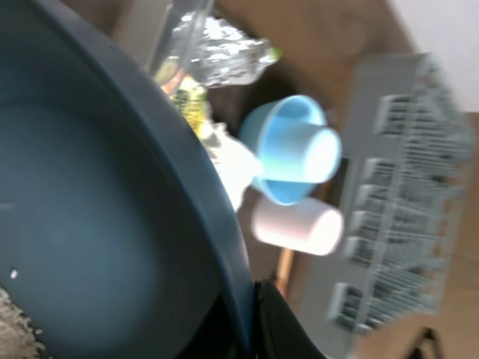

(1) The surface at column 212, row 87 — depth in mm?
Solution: Judging by eye, the surface at column 212, row 87 is 309 mm from the camera.
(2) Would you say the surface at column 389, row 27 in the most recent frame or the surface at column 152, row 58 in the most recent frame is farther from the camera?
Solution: Of the surface at column 389, row 27 in the most recent frame and the surface at column 152, row 58 in the most recent frame, the one farther from the camera is the surface at column 389, row 27 in the most recent frame.
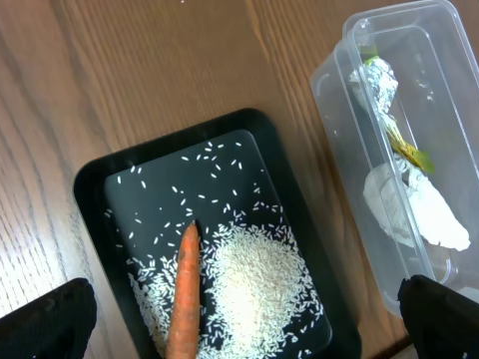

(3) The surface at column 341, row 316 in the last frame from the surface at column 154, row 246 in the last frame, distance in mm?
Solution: Taking depth into account, the surface at column 341, row 316 in the last frame and the surface at column 154, row 246 in the last frame are 200 mm apart.
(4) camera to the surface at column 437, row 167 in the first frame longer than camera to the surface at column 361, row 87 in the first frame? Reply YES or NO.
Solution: YES
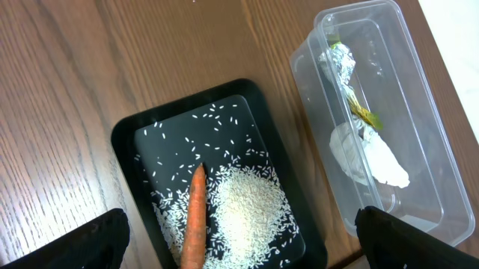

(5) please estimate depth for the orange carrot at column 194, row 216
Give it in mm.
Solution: The distance between the lens and the orange carrot at column 194, row 216 is 291 mm.
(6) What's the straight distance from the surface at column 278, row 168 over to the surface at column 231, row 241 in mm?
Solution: Going straight from the surface at column 278, row 168 to the surface at column 231, row 241 covers 114 mm.
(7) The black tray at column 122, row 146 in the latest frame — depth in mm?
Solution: The black tray at column 122, row 146 in the latest frame sits 287 mm from the camera.
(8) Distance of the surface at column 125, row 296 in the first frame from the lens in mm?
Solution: Judging by eye, the surface at column 125, row 296 in the first frame is 122 mm from the camera.
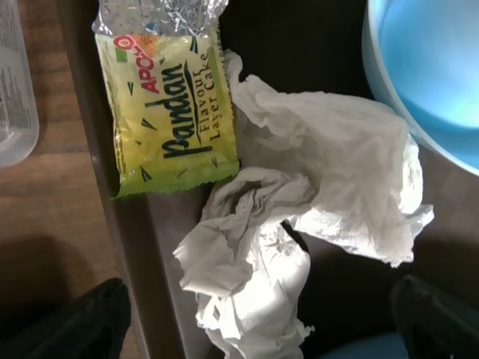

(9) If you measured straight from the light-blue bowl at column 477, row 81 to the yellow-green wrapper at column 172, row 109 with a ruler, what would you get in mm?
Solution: The yellow-green wrapper at column 172, row 109 lies at a distance from the light-blue bowl at column 477, row 81 of about 115 mm.
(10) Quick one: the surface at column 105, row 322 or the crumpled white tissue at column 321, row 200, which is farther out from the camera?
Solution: Of the crumpled white tissue at column 321, row 200 and the surface at column 105, row 322, the more distant from the viewpoint is the crumpled white tissue at column 321, row 200.
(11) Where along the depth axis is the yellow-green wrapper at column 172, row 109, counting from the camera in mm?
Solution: From the lens, the yellow-green wrapper at column 172, row 109 is about 144 mm away.
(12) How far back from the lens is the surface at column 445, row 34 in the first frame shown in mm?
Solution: Judging by eye, the surface at column 445, row 34 in the first frame shown is 608 mm from the camera.
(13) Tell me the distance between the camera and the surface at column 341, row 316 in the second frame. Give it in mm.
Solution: The estimated depth of the surface at column 341, row 316 in the second frame from the camera is 327 mm.
